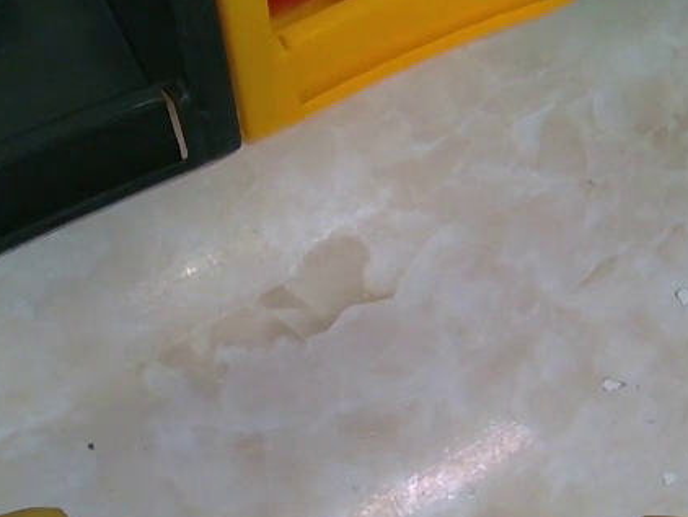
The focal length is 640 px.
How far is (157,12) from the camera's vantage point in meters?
0.142

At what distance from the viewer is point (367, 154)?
0.218m

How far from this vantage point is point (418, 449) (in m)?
0.225

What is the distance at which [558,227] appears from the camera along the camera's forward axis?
0.802 feet

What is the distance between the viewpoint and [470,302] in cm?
23.2

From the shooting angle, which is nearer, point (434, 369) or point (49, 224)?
point (49, 224)

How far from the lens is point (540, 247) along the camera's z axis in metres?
0.242

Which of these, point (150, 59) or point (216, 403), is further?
point (216, 403)

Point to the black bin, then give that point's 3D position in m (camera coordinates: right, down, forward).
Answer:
[31,160], at (-0.069, -0.022, 0.144)

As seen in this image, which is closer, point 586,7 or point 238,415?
point 238,415

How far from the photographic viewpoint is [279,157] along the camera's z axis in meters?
0.207

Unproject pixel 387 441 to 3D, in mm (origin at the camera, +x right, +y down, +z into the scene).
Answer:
(15, 64, 221)

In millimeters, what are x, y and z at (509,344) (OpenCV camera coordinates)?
(62, 32, 238)

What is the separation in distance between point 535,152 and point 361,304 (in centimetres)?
8.8

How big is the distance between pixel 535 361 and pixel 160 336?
0.138 m

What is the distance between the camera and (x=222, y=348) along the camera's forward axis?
0.201 m

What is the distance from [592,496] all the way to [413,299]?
116mm

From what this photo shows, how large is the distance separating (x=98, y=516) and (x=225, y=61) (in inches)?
5.40
